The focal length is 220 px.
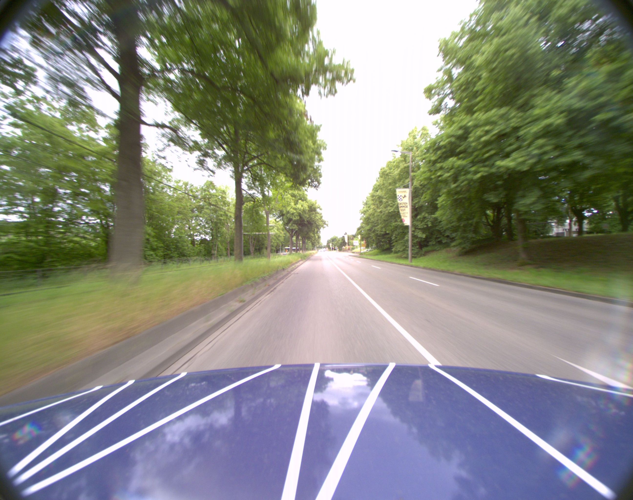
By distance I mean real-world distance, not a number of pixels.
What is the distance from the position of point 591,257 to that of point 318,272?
15069 mm

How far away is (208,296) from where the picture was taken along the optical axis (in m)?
5.32

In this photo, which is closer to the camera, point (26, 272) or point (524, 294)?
point (524, 294)

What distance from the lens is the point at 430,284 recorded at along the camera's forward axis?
10.4 metres

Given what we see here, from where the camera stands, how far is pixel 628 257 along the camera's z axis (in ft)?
31.7

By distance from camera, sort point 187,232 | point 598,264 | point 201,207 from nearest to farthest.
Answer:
point 598,264
point 187,232
point 201,207

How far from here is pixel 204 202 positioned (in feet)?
125

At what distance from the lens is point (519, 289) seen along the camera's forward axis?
8.93 m

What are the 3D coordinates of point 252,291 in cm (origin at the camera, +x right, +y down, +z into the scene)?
(-241, 145, 824)

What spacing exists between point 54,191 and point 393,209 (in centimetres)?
2906

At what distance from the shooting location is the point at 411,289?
9268 mm

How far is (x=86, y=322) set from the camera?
2.76 meters

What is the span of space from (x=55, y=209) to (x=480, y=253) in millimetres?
32042

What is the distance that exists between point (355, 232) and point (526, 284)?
166 ft

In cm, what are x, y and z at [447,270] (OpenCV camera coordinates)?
(869, 119, 1489)

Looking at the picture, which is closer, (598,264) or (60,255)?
(598,264)

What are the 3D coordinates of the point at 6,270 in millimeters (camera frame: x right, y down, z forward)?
(-18316, 1082, 13083)

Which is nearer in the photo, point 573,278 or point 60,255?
point 573,278

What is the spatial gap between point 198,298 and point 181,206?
94.0 ft

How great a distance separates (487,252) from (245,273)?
1958 cm

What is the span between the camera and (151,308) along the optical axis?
149 inches

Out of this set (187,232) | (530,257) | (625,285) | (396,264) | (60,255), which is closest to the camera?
(625,285)

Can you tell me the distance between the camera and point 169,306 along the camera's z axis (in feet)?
13.5
